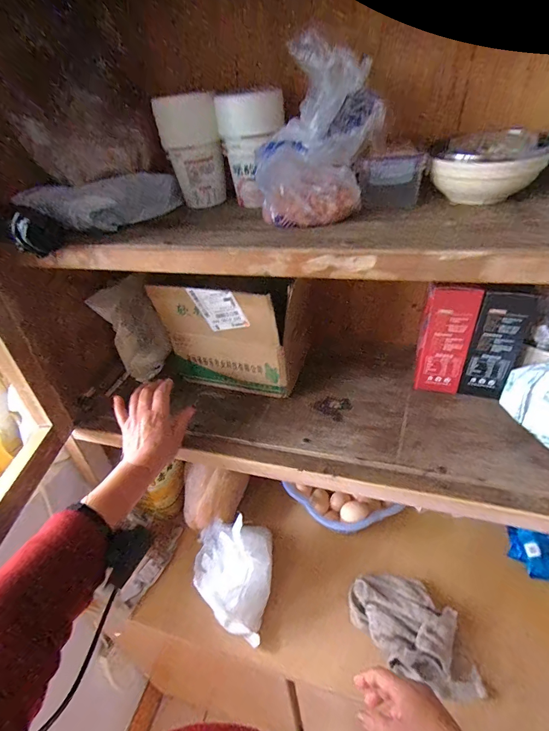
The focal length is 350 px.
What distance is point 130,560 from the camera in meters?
0.421

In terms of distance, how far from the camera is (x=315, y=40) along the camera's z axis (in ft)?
1.319

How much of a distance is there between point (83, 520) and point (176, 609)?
1.210ft

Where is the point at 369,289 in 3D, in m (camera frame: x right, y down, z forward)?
(0.195, -0.155, 0.719)

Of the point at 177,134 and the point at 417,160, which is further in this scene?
the point at 177,134

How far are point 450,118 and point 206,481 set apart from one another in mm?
769

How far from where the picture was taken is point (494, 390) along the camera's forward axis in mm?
575

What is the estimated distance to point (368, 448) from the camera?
518 millimetres

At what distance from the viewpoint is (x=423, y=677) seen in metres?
0.533

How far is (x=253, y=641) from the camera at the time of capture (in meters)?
0.587

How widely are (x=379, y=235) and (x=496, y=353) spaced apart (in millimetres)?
294

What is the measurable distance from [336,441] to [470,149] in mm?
437

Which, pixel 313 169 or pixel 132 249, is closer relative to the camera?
pixel 132 249

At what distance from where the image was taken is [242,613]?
59.2 cm

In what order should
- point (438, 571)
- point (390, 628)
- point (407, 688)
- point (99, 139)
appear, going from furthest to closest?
point (438, 571)
point (390, 628)
point (99, 139)
point (407, 688)

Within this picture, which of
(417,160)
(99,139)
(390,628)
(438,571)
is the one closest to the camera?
(417,160)

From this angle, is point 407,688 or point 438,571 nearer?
point 407,688

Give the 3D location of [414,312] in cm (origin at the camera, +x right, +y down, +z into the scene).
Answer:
(28.1, -10.6, 70.9)

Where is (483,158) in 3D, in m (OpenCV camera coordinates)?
(0.264, -0.262, 0.445)

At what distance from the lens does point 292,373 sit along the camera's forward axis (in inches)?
26.52

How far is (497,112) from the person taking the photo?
1.682 feet

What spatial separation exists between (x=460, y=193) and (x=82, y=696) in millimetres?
1265

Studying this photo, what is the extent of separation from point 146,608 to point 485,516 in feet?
1.996
